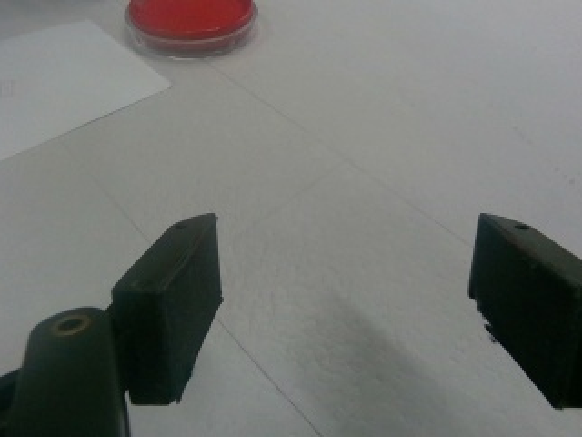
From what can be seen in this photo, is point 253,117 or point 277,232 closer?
point 277,232

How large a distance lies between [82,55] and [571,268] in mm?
258

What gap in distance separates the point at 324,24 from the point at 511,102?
131 mm

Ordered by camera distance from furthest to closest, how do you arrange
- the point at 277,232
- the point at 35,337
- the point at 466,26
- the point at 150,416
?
the point at 466,26 → the point at 277,232 → the point at 150,416 → the point at 35,337

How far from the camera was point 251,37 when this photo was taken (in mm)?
251

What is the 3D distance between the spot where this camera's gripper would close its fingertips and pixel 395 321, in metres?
0.042

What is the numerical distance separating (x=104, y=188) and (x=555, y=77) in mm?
262

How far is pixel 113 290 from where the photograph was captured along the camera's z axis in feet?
0.225

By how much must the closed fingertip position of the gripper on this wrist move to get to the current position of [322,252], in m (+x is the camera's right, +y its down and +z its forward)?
(-0.002, 0.005, 0.041)

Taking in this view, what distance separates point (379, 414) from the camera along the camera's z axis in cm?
11.6

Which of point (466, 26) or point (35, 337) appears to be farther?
point (466, 26)

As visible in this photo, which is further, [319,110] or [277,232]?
[319,110]

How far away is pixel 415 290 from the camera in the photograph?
143 millimetres

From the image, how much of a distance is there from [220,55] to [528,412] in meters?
0.228

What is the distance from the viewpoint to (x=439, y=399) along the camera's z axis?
119 millimetres

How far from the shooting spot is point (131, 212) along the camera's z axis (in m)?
0.163

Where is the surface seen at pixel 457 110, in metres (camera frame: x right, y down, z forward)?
(0.091, -0.059, 0.211)

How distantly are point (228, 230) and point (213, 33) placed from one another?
13.2 cm

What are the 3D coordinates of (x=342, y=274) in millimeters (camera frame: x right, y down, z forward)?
(19, 21, 147)

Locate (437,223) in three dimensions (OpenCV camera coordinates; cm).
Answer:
(6.1, 0.2, 16.3)

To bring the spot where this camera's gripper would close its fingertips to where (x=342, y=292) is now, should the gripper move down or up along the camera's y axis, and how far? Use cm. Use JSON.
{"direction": "down", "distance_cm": 1.8}

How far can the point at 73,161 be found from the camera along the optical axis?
0.590 feet

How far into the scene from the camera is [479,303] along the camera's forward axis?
0.313 ft

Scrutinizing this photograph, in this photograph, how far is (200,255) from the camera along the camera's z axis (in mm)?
86

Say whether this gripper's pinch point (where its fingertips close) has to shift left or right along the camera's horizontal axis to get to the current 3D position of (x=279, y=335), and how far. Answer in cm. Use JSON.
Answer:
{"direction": "left", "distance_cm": 1.8}

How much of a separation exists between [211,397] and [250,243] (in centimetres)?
5.7

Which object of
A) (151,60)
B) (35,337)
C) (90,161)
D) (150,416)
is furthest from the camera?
(151,60)
